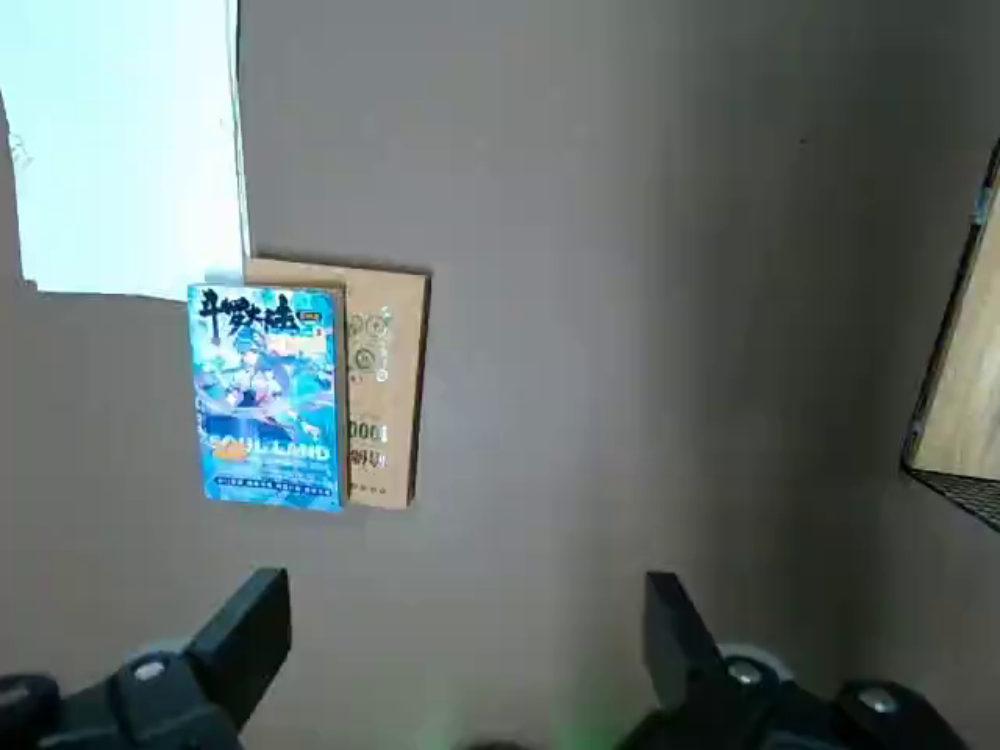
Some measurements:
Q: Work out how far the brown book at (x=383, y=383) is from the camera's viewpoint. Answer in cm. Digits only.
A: 57.6
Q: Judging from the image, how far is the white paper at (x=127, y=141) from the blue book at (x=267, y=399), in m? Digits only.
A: 0.269
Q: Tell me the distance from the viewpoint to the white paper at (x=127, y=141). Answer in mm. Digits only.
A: 552
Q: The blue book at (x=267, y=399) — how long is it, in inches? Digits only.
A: 8.3
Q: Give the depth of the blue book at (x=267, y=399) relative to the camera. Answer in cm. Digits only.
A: 56.5
